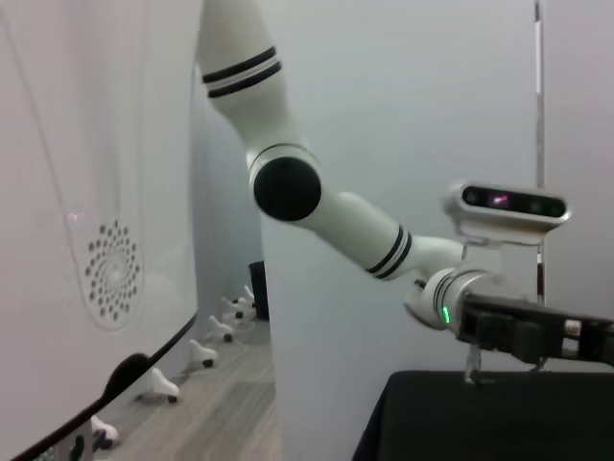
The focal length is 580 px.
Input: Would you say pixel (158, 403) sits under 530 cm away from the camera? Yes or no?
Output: Yes.
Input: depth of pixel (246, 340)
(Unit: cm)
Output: Depth: 317.2 cm.
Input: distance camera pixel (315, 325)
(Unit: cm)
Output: Close to 87.8 cm.
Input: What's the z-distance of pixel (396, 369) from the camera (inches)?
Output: That's 32.9 in.
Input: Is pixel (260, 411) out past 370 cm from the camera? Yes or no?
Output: No.
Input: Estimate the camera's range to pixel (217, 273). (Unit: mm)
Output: I'd say 3405 mm.
